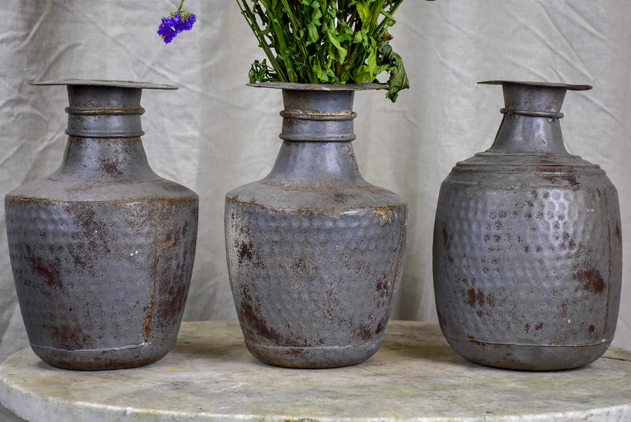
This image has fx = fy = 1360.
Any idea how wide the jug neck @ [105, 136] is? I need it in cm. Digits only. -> 9.0
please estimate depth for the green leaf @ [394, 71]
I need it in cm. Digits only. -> 168.7
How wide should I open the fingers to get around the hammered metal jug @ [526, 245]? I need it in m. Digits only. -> 0.225
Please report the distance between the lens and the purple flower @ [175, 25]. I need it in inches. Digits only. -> 63.8
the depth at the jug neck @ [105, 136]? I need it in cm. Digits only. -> 163.4
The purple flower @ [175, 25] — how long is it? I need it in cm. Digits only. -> 4.9
